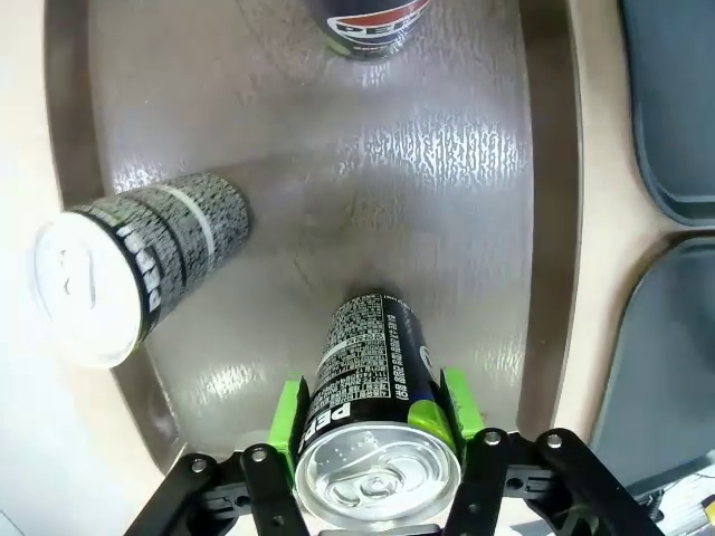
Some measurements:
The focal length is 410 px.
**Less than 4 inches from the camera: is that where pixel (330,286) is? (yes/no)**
No.

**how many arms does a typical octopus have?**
Eight

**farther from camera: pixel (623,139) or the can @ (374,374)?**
pixel (623,139)

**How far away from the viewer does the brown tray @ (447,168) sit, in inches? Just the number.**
8.0

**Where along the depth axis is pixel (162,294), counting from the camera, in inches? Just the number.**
4.7

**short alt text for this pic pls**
Gripper grasping a soda can over a metallic tray

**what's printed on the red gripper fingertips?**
The fingertips are green, not red.

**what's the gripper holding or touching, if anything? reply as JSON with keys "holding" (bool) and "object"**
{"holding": true, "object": "black Pepsi can"}

